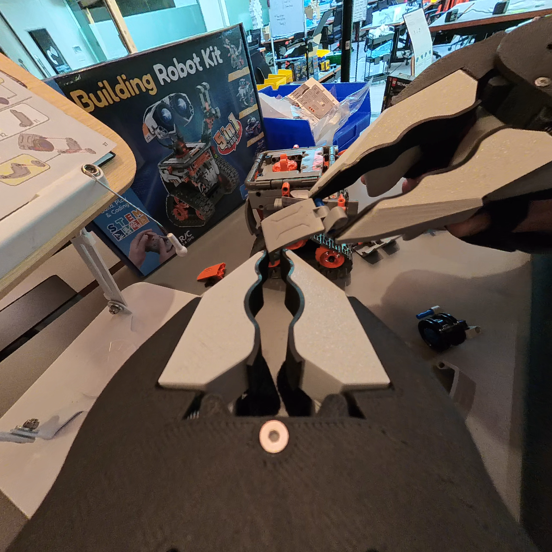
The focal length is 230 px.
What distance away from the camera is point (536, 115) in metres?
0.11

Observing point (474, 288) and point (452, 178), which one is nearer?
point (452, 178)

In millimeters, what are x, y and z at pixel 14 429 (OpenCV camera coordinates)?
(-225, 133, 199)

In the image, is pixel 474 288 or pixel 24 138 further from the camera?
pixel 474 288

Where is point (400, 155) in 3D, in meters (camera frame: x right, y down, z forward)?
(0.076, -0.073, 0.141)

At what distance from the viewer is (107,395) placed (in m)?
0.06

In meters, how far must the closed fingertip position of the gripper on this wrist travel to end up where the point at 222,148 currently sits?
0.30

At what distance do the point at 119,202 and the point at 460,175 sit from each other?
0.34 m

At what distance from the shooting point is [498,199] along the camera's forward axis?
0.10 meters

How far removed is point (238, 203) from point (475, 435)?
1.395 feet

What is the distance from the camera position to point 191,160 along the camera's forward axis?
33.8 centimetres

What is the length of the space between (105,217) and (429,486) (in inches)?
14.12

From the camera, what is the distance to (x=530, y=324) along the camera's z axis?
218 mm

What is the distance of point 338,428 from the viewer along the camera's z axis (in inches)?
1.98

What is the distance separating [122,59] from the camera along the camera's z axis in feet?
0.81

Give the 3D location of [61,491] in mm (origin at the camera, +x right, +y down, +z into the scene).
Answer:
(-42, 42, 45)

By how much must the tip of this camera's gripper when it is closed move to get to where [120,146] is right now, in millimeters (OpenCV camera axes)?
(-151, -110, 73)

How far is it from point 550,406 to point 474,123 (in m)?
0.20

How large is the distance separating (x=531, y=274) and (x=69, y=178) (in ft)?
1.43

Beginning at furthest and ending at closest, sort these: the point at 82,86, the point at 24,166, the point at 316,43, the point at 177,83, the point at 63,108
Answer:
the point at 316,43 > the point at 177,83 > the point at 82,86 > the point at 63,108 > the point at 24,166

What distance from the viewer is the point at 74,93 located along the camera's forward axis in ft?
0.75

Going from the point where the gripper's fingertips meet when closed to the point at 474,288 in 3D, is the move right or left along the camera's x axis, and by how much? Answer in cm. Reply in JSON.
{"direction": "right", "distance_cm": 21.5}

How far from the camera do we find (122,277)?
365 mm

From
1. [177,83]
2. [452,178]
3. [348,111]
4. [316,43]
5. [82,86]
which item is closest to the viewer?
[452,178]

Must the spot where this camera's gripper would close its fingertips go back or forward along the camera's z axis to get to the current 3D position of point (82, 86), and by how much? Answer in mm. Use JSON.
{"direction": "forward", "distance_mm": 80}

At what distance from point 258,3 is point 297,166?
715.8cm
